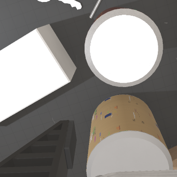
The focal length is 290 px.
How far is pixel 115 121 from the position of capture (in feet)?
0.868

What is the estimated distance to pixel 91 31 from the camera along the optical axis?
19.3cm

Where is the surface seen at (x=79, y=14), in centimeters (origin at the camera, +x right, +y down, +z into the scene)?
(-1.0, -8.0, 31.9)

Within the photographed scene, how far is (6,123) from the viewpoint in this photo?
35.9 cm

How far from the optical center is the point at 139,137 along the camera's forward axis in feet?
0.776

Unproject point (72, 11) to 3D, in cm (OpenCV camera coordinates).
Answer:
(-1.8, -8.3, 31.9)

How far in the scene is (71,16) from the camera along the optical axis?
0.320 metres

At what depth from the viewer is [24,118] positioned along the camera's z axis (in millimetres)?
356

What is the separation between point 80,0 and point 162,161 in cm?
18.5

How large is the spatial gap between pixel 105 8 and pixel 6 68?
0.400 feet

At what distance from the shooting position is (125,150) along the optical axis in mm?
239

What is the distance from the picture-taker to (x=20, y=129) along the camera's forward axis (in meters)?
0.360

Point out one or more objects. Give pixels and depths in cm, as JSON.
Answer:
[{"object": "can", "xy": [123, 46], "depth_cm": 19.3}, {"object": "block", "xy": [8, 83], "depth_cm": 27.7}]

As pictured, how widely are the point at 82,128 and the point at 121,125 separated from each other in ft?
0.366
